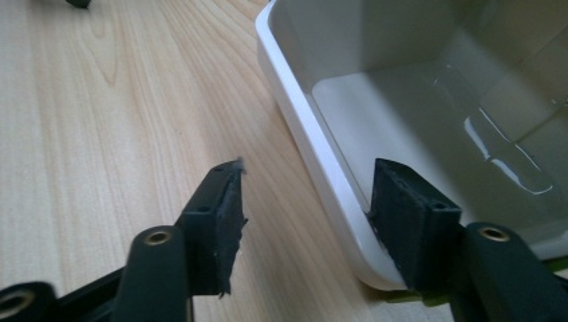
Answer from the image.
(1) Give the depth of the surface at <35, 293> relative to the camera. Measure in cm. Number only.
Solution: 5.6
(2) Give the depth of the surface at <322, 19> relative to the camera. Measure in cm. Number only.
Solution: 16.9
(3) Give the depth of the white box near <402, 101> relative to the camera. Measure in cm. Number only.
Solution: 20.4
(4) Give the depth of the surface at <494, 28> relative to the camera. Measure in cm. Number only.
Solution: 19.0
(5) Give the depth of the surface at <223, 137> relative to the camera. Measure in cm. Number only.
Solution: 17.9
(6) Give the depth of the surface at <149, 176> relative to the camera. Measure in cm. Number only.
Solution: 16.2
